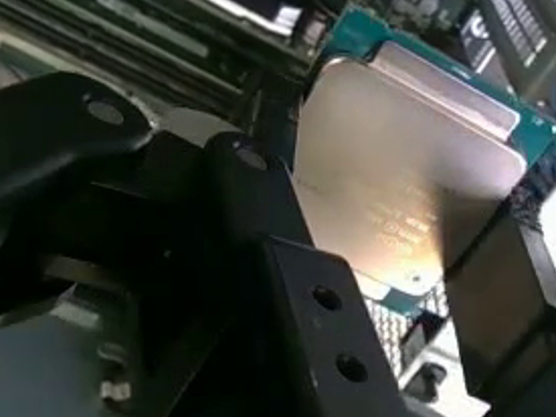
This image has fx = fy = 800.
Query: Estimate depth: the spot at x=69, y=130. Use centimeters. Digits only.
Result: 10.3
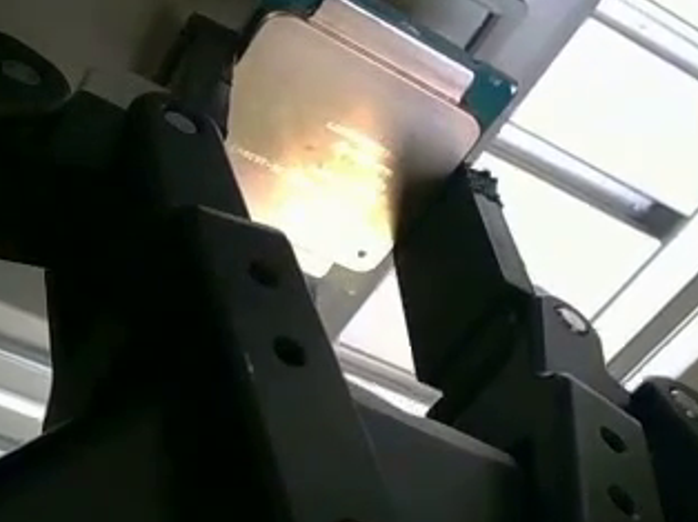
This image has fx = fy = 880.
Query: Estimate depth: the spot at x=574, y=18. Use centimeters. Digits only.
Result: 18.3
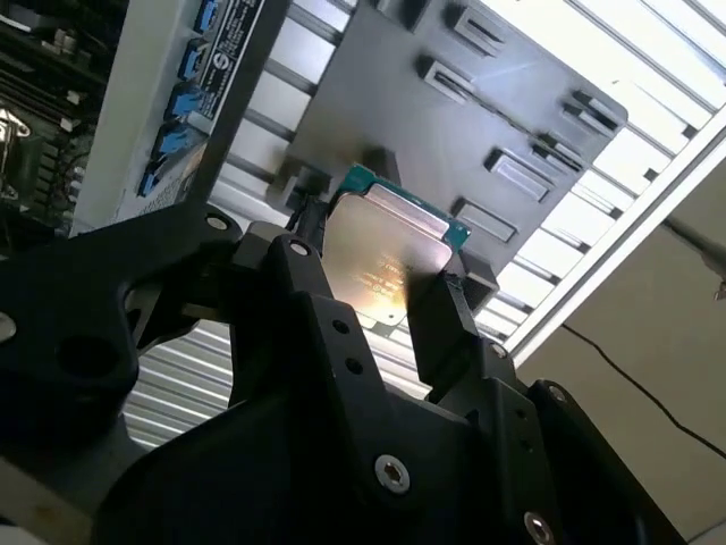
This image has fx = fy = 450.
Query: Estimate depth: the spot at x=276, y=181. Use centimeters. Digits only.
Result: 36.8
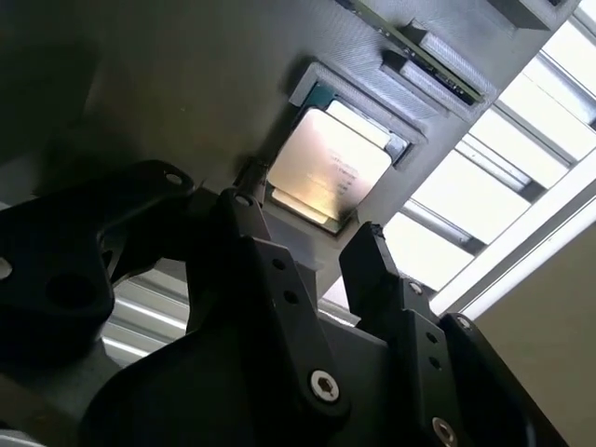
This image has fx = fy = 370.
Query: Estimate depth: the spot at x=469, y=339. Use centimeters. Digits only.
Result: 10.2
